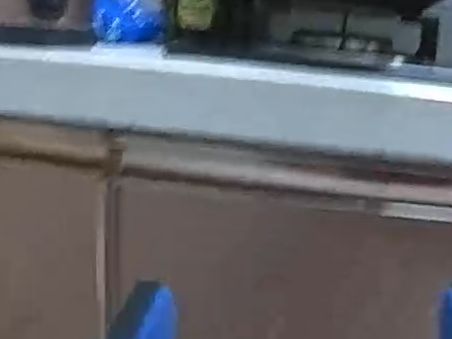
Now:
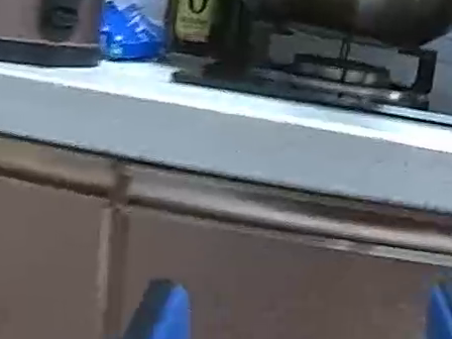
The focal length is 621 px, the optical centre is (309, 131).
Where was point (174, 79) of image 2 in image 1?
[168, 53]
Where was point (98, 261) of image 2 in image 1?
[95, 237]
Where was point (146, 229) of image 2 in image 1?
[141, 200]
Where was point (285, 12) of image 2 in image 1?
out of view
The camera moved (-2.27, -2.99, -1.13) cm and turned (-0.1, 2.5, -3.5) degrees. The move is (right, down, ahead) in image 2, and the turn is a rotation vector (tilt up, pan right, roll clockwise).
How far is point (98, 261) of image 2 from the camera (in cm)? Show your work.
In image 1: (95, 237)
Lens distortion: too large to triangulate
Estimated depth: about 43.6 cm
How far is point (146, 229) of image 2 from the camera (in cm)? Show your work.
In image 1: (141, 200)
Lens distortion: too large to triangulate
Estimated depth: about 43.0 cm
